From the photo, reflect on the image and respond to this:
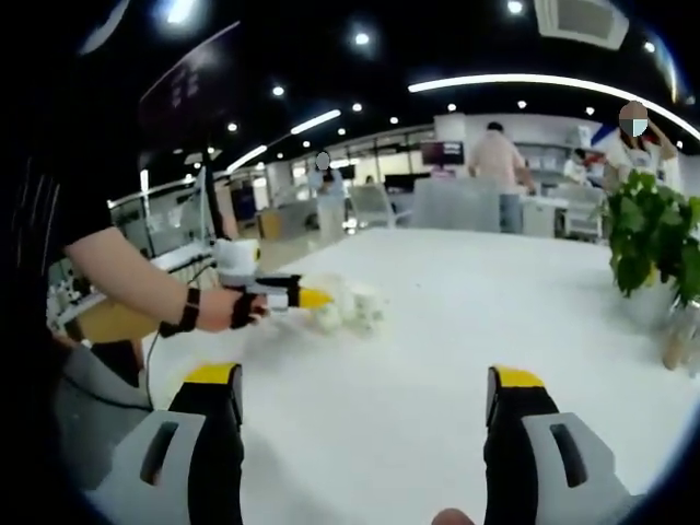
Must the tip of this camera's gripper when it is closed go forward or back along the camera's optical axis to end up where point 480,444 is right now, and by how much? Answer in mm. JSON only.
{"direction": "forward", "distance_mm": 37}

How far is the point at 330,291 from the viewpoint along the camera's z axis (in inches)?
14.35

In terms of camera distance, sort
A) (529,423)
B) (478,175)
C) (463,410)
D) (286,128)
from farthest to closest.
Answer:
(286,128)
(478,175)
(463,410)
(529,423)

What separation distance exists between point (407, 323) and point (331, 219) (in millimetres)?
2906

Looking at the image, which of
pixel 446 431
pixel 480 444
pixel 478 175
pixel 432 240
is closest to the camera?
pixel 480 444

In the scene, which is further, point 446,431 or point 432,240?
point 432,240

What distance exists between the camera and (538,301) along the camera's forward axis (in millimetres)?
385

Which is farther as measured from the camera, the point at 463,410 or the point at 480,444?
the point at 463,410

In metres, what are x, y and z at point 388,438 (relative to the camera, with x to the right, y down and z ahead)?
(0.029, 0.186, 0.200)

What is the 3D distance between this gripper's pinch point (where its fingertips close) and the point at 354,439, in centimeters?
15.5

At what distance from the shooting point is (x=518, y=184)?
188.7 centimetres

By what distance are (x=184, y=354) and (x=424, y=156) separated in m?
3.119

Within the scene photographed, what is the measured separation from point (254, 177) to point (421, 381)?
6451mm

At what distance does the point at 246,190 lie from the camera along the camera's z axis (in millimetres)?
5417

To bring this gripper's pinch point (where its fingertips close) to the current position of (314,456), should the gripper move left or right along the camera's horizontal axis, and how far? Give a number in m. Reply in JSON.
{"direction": "left", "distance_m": 0.062}

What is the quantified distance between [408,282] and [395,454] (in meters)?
0.431

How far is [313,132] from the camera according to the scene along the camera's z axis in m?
5.361

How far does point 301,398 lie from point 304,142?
644.9 centimetres

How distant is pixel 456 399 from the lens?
23.3cm

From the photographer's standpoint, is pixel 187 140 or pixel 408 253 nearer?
pixel 408 253

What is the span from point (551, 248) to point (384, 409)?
837 millimetres

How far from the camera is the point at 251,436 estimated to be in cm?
20.1

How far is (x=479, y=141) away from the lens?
1.923m

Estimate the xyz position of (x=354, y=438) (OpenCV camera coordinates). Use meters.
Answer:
(-0.008, 0.189, 0.204)

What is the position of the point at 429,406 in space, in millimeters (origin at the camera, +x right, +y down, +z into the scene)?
(80, 167, 232)

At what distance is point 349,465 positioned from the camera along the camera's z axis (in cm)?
17.0

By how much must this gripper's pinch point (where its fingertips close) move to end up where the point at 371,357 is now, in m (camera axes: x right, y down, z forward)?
(0.003, 0.083, 0.208)
